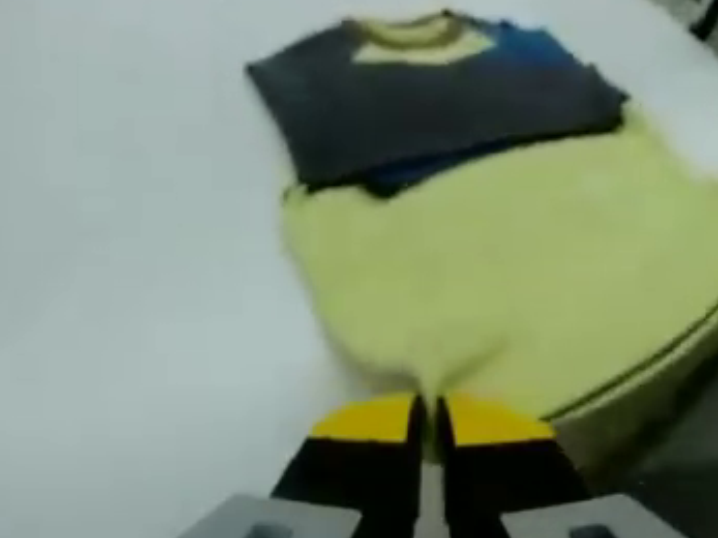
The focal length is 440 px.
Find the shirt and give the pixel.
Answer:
(491,199)

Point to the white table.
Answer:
(15, 241)

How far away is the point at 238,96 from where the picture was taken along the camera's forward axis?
0.329 metres

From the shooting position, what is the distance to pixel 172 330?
227mm

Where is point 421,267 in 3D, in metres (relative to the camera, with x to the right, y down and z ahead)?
(0.035, 0.000, 0.247)

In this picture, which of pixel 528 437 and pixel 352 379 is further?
pixel 352 379

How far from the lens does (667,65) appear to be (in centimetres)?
43.6

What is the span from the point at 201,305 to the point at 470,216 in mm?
173

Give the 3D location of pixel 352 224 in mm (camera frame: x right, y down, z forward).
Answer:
(-4, -27, 269)

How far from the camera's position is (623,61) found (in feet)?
1.382

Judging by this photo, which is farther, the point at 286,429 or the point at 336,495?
the point at 286,429

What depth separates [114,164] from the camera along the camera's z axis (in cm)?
28.5

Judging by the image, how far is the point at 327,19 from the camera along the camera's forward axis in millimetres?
404

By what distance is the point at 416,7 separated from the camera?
43.3cm

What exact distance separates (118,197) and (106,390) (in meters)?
0.132

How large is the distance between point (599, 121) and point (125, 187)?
1.276ft

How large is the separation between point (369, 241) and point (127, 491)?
0.655 feet

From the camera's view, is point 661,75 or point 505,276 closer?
point 505,276

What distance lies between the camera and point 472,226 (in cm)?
26.8
